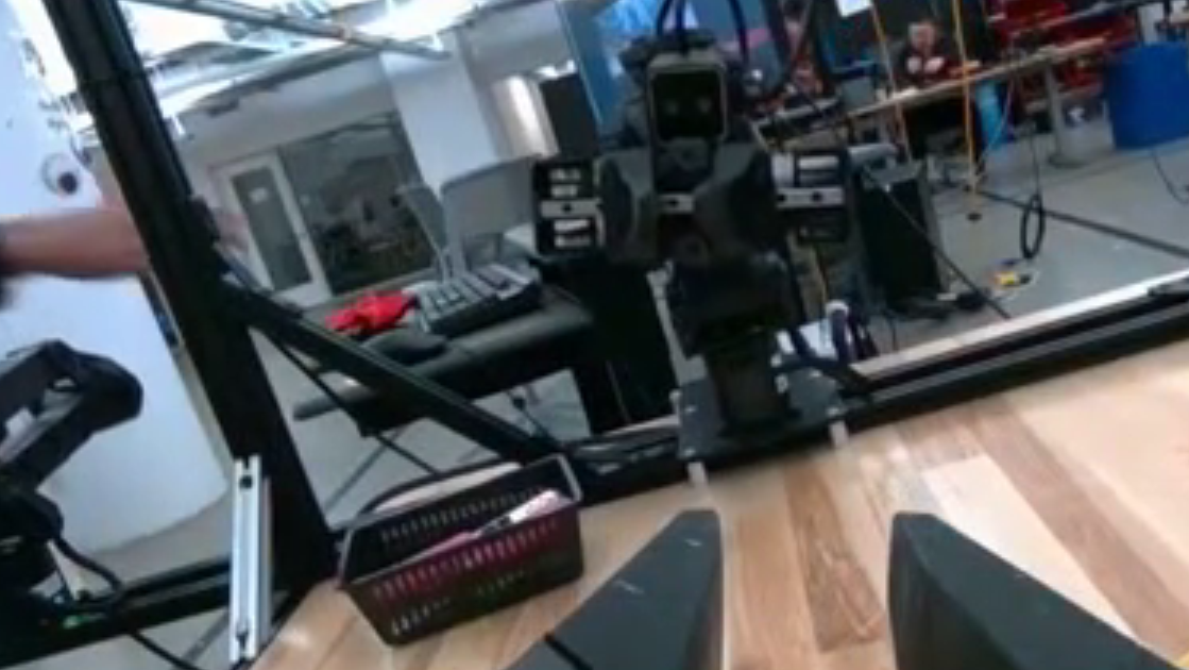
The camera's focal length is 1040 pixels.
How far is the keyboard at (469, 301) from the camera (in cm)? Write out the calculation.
True size ≈ 15.7 cm
Endpoints: (423, 316), (535, 281)
Size in pixels = √((535 - 423)² + (316 - 281)²) = 117 px
Depth = focal length × true size / size in pixels = 1040 × 15.7 / 117 = 139.6 cm
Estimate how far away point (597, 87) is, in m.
1.65
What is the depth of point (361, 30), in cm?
519.8
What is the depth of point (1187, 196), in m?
4.87
